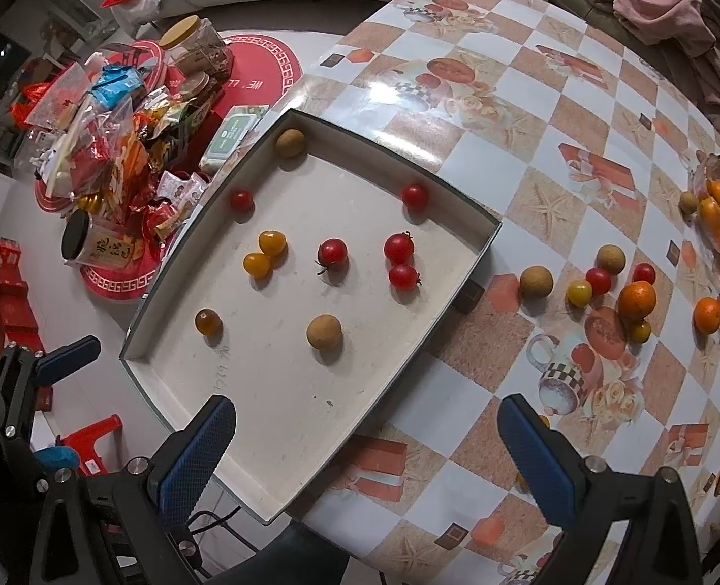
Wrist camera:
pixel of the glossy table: (398, 100)
